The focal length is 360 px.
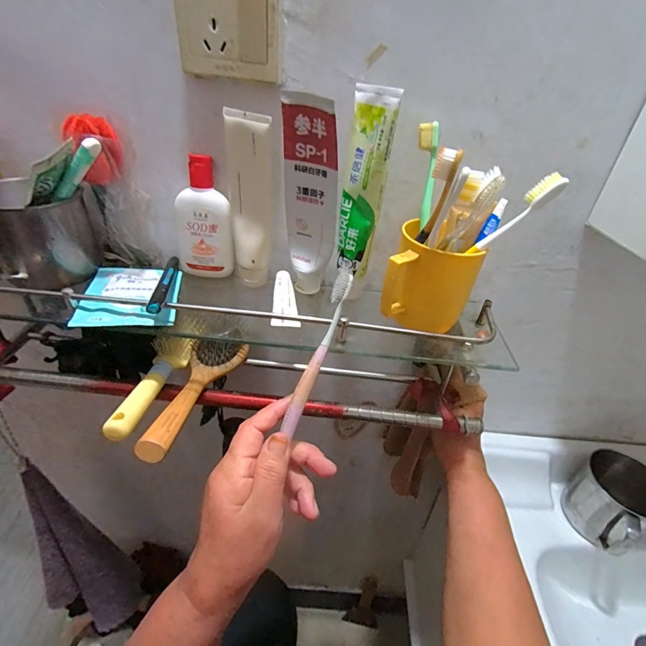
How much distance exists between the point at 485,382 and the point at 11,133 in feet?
2.098

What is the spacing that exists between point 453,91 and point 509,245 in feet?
0.573

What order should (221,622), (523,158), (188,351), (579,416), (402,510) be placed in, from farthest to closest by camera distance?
(402,510) > (579,416) > (188,351) > (523,158) > (221,622)

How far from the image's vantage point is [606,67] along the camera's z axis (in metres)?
0.311

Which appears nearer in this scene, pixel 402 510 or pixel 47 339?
pixel 47 339

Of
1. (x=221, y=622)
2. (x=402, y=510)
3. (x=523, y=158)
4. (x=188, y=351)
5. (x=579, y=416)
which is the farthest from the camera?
(x=402, y=510)

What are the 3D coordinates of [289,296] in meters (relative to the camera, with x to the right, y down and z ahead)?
(-0.035, -0.028, 0.377)

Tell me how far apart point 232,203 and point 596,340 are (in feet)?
1.623

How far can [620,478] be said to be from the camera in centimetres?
49.9

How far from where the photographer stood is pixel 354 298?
416 mm

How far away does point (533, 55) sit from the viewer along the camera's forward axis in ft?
1.023

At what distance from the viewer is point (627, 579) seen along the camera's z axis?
0.521 metres

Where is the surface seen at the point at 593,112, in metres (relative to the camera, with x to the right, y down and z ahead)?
(0.258, -0.201, 0.329)

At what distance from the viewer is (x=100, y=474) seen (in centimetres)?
75.6

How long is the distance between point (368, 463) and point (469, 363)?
395mm

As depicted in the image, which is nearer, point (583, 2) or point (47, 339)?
point (583, 2)

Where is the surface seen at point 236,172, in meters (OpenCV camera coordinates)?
(-0.085, -0.149, 0.353)

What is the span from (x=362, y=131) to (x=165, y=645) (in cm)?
43.9

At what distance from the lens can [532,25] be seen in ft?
0.986

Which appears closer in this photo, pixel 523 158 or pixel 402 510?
pixel 523 158

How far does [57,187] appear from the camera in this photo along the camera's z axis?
32.9 cm

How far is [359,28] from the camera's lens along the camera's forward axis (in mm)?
310

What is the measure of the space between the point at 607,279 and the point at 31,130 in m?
0.661
